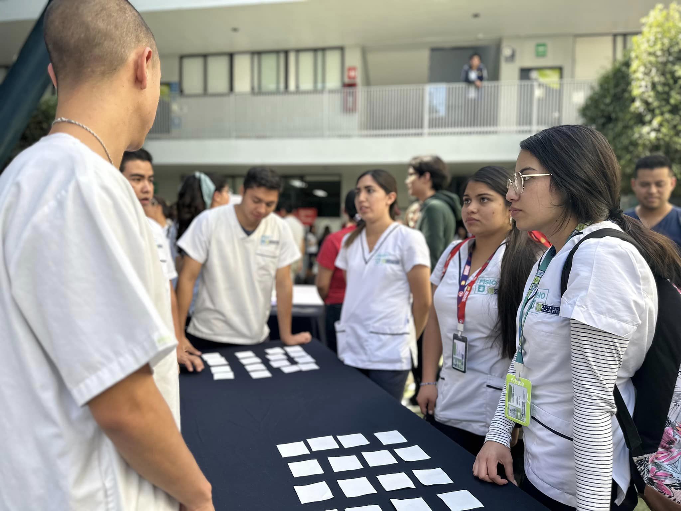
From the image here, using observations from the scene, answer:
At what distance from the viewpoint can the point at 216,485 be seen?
129cm

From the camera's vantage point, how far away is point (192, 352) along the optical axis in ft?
8.57

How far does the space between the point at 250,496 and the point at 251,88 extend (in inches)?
487

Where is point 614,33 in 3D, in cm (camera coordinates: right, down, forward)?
(617, -500, 1066)

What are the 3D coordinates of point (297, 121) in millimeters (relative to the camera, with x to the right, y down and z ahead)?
(-1057, -3269, 11547)

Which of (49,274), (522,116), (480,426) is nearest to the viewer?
(49,274)

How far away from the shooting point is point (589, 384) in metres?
1.10

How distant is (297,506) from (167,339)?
72 centimetres

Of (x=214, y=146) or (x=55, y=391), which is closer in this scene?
(x=55, y=391)

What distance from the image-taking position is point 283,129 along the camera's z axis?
38.1 feet

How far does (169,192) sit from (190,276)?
11.9 meters

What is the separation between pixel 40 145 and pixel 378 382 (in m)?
2.19

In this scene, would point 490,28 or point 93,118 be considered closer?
point 93,118

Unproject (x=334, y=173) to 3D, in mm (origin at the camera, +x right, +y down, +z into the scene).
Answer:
(-161, -2276, 13109)

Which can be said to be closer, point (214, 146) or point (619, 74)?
point (619, 74)

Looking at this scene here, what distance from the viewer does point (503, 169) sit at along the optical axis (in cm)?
195

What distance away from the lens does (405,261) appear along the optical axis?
262 cm

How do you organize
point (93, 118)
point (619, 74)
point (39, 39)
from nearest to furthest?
point (93, 118) < point (39, 39) < point (619, 74)

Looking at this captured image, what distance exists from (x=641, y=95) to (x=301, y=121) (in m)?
7.01

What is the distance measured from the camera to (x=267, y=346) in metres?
2.88

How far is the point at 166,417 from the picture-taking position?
2.45 feet

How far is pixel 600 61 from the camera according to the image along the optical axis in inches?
424

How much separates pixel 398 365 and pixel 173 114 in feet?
36.7
